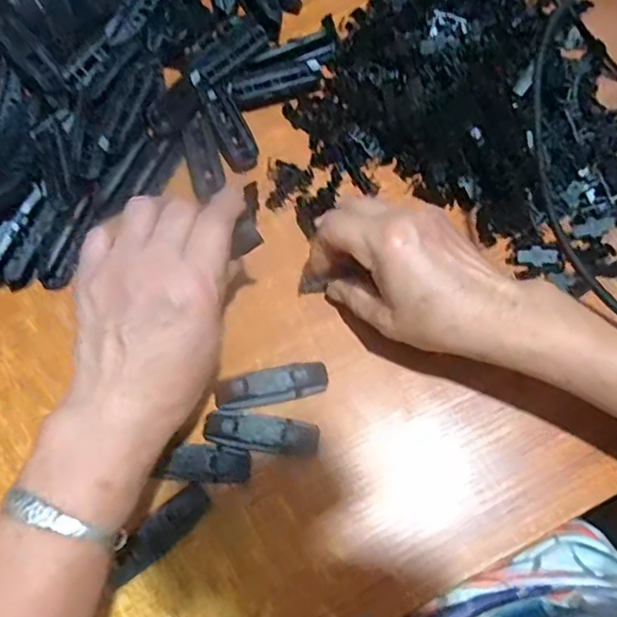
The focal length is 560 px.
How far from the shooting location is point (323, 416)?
368 mm

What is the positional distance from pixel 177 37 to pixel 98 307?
0.821 ft

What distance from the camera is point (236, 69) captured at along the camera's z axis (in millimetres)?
439

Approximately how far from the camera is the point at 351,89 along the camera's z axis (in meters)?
0.43

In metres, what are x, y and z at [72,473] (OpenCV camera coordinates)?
(-0.108, 0.075, 0.259)

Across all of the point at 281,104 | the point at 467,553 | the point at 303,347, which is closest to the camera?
the point at 467,553

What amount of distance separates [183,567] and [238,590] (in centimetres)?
3.6

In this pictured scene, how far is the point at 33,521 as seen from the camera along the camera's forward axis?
0.810ft

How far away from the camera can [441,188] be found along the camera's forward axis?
0.40 metres

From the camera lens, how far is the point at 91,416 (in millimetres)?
272

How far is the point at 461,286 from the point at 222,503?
0.20 m

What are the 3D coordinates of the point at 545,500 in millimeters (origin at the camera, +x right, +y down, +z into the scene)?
(144, 117, 343)

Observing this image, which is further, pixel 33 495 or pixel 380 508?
pixel 380 508

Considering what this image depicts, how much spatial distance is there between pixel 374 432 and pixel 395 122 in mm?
217

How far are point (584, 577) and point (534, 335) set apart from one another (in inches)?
8.27

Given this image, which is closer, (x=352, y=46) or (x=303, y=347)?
(x=303, y=347)

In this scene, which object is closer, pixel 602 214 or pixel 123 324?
pixel 123 324

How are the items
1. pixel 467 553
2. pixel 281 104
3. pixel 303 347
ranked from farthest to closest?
pixel 281 104 > pixel 303 347 > pixel 467 553

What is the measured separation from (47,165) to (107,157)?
0.04 meters

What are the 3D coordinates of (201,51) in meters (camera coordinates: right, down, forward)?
(-0.084, -0.203, 0.445)

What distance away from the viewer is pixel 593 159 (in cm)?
38.5

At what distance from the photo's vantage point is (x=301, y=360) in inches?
14.89

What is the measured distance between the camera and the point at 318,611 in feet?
1.09
